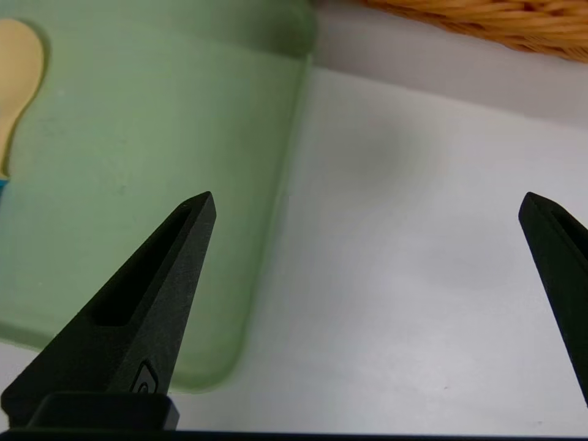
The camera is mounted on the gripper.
How far into the scene is the spot at pixel [303, 299], counting from the camera?
Roughly 26.3 cm

What is the true 3D distance from the spot at pixel [161, 106] to the tabletop near [426, 244]?
Roughly 19.9 cm

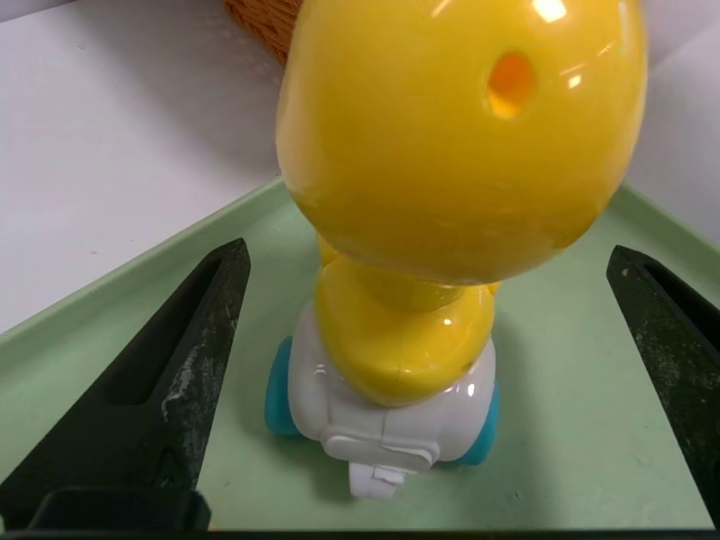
How far into the scene is the yellow duck toy near [406, 338], counting from the camera?
Roughly 9.5 cm

What is the true 3D distance from the spot at pixel [164, 115] to the spot at pixel [1, 165]?
Roughly 6.1 cm

